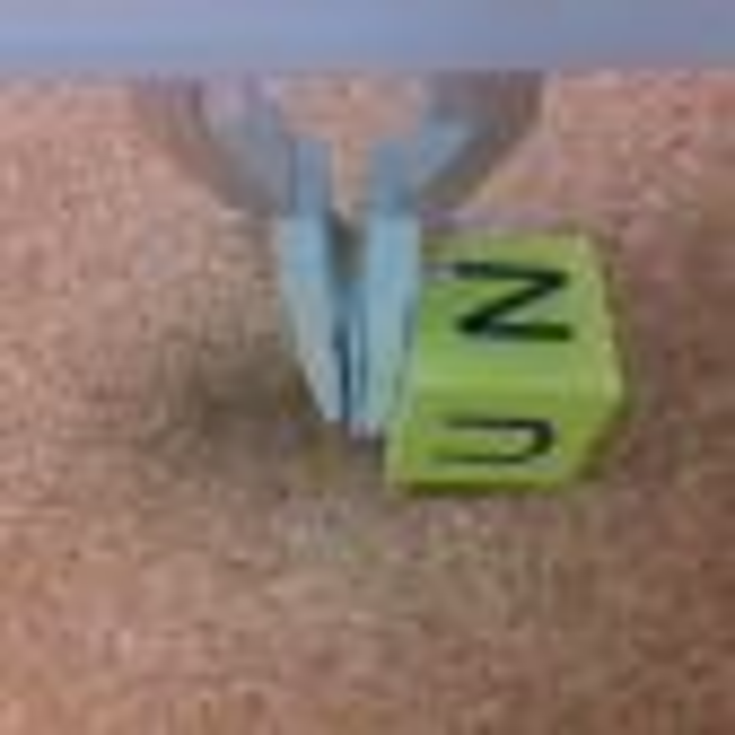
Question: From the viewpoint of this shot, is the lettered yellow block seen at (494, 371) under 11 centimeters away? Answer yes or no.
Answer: no

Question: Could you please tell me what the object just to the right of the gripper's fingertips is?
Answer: A yellow-green lettered block.

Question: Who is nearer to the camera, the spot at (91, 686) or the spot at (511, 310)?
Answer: The spot at (91, 686) is closest.

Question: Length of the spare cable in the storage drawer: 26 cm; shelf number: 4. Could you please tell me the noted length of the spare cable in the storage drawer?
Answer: The spare cable's noted length is 26 cm.

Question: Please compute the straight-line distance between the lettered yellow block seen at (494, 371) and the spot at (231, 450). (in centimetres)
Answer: The distance is about 6.2 centimeters.

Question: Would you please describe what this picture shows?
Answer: A gripper with its two fingers close together is beside a yellow-green cube marked with dark letters, on a speckled brown surface that looks like cork.

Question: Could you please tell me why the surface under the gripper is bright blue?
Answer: It isn't blue; it's speckled brown.

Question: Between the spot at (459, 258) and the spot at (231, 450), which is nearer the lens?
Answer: I'd say the spot at (231, 450).

